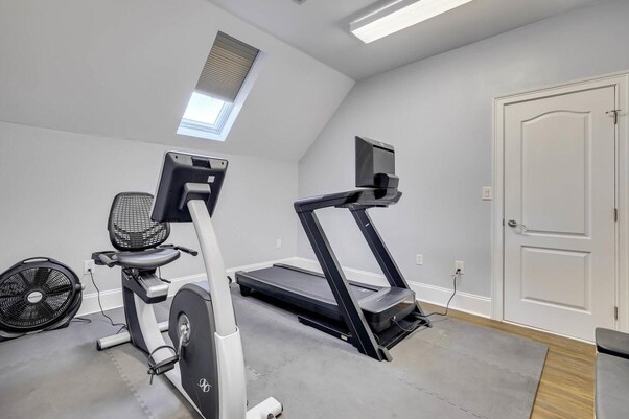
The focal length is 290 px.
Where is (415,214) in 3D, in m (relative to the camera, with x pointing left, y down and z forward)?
(-1.10, 0.06, 3.24)

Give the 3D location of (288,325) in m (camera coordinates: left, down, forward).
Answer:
(0.22, 1.00, 2.52)

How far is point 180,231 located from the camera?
3267 mm

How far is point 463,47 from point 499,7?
1.84 feet

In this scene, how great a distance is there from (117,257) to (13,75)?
1678mm

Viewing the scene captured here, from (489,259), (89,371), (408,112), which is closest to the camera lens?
(89,371)

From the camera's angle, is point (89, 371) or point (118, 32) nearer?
point (89, 371)

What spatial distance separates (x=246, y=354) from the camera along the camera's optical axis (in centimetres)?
200

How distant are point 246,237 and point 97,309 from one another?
173 cm

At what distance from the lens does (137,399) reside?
4.97 ft

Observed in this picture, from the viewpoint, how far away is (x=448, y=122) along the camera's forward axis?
3000 mm

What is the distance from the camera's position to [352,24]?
2530 millimetres

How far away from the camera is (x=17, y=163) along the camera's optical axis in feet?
7.59

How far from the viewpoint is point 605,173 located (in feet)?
7.38

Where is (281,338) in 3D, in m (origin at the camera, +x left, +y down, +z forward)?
(0.26, 1.00, 2.28)

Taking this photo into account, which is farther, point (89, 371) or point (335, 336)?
point (335, 336)

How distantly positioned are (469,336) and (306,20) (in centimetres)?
293

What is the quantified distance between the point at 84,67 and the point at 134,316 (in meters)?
1.98

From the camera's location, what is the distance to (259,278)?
315cm

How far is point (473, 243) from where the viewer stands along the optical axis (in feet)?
9.34

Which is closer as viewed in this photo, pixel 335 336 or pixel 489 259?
pixel 335 336

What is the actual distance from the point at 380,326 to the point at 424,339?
41cm

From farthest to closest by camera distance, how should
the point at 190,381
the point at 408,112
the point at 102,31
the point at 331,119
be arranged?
the point at 331,119
the point at 408,112
the point at 102,31
the point at 190,381
